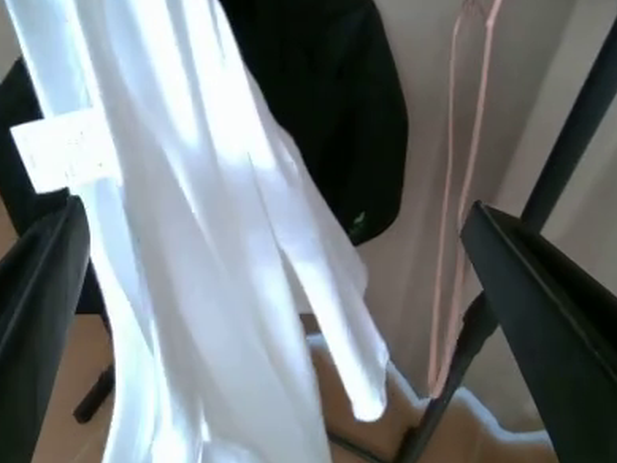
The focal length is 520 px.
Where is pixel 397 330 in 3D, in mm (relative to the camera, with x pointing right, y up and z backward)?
(209, -241, -1284)

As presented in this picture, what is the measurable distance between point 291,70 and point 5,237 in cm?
152.0

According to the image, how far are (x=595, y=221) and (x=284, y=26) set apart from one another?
565 mm

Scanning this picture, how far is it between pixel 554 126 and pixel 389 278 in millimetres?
505

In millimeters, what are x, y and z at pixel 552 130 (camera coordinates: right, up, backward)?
(314, 131, -723)

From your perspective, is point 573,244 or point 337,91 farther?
point 573,244

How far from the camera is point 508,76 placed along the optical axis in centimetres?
71.2

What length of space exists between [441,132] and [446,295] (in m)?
0.36

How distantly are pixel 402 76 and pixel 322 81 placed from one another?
0.25 m

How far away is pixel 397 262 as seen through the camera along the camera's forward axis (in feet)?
3.58

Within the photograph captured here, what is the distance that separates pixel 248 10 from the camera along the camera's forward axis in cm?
50.9

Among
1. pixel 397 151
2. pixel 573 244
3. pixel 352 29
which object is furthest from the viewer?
pixel 573 244

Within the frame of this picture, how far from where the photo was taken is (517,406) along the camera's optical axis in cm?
124.8

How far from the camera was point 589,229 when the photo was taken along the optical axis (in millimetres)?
834

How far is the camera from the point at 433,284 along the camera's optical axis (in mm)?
1062

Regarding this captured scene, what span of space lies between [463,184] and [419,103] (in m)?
0.15

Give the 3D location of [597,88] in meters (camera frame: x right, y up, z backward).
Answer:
(0.187, 0.094, -0.367)

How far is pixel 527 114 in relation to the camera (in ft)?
2.37

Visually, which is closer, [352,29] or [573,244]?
[352,29]

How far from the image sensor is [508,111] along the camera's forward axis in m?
0.74

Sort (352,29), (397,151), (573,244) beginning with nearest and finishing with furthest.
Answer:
(352,29) < (397,151) < (573,244)

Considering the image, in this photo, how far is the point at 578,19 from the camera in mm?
628
